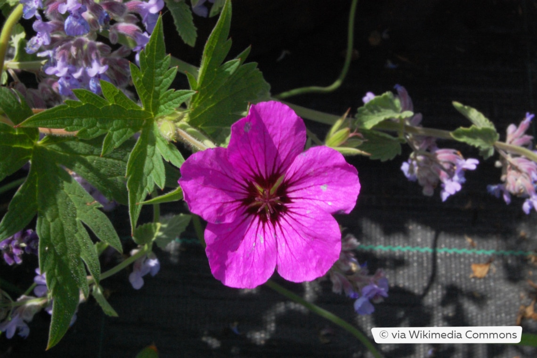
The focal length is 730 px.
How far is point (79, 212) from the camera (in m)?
0.17
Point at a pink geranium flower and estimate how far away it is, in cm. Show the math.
Pixel: (269, 199)
Edges: (263, 102), (282, 276)
Apparent size = √((282 - 263)² + (276 - 102)²) = 175 px
True size ≈ 3.7 cm
Distance = focal length · true size / apparent size = 730 · 3.7 / 175 = 15.4 cm
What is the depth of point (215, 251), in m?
0.15
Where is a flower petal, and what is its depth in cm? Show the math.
Pixel: (266, 140)
Edges: (235, 168), (295, 113)
Apparent size = √((295 - 235)² + (168 - 113)²) = 81 px
True size ≈ 1.7 cm
Distance = focal length · true size / apparent size = 730 · 1.7 / 81 = 15.3 cm
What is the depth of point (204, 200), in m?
0.15
